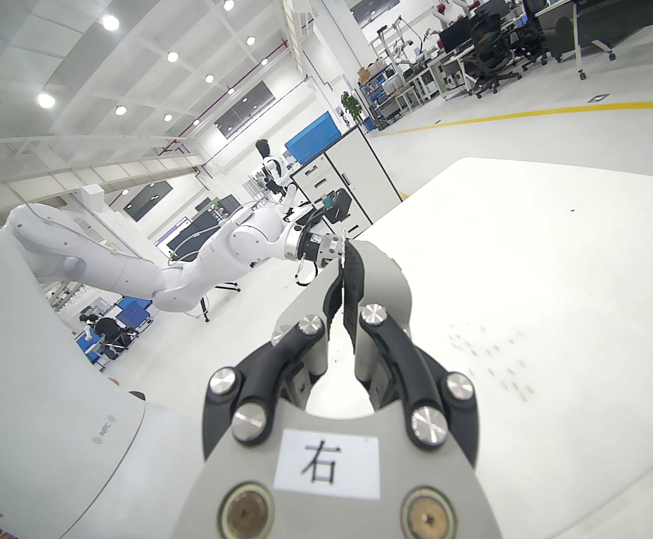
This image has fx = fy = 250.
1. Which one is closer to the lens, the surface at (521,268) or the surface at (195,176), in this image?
surface at (521,268)
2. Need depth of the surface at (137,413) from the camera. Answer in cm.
34.0
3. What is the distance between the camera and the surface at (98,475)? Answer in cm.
25.3
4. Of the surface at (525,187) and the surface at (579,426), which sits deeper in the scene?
surface at (525,187)
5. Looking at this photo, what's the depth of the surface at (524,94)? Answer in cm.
264.4
